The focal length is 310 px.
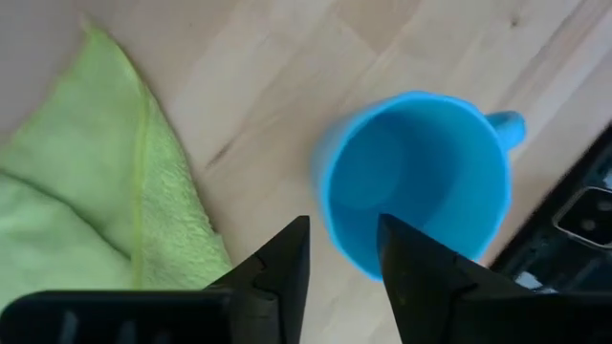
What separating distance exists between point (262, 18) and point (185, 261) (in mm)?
163

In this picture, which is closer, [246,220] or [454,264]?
[454,264]

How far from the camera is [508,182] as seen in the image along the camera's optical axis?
0.465 feet

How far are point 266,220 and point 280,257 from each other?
155 millimetres

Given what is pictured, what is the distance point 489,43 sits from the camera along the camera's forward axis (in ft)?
0.754

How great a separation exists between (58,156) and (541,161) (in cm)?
35.6

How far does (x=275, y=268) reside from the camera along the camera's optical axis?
0.218 ft

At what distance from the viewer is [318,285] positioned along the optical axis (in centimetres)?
24.0

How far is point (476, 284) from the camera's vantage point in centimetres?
6.0

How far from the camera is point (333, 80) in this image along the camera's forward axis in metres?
0.216

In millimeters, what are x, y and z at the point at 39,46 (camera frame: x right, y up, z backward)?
(-162, 78, -185)

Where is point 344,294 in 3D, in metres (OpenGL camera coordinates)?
(0.029, -0.095, -0.245)

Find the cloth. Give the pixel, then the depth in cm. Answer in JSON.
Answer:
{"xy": [96, 191], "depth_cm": 19.6}

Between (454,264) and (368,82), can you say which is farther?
(368,82)

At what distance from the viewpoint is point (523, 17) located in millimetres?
230

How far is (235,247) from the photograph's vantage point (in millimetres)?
224

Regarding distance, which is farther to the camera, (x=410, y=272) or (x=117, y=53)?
(x=117, y=53)

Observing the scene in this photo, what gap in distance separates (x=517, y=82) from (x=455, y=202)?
139 millimetres

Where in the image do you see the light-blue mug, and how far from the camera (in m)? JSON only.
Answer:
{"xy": [415, 177], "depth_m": 0.207}
